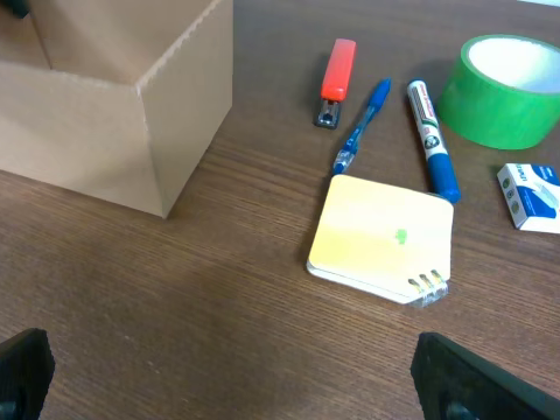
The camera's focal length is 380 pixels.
- To set a sponge in the same half of the image as the green tape roll, should the robot put it in the right or left half?
- Right
- Which border of the frame, right or left, lies nearest the green tape roll?
- Right
